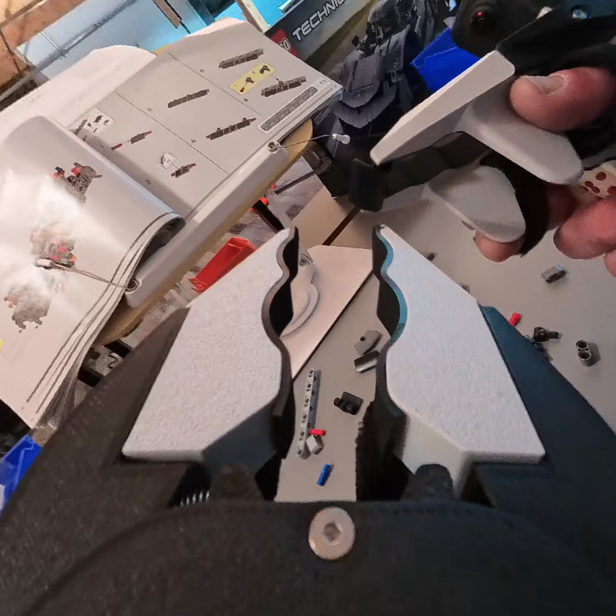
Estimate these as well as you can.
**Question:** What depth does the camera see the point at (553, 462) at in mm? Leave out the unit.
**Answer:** 61

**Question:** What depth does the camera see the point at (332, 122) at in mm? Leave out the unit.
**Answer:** 554

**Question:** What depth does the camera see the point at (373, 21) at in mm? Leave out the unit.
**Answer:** 549

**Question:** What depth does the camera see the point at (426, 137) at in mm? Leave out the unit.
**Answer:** 136

